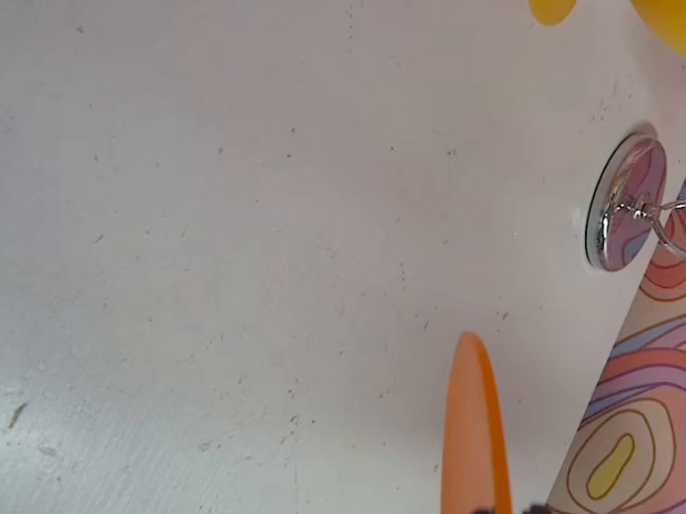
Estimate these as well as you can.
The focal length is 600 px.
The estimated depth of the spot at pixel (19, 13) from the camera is 23 centimeters.
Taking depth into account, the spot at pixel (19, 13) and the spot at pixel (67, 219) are 7 centimeters apart.
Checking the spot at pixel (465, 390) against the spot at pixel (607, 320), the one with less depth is the spot at pixel (465, 390).
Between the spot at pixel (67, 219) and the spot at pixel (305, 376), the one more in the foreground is the spot at pixel (67, 219).
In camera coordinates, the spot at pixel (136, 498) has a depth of 34 centimeters.
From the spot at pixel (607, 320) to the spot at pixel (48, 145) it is 63 centimeters.
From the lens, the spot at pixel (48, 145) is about 25 centimeters away.
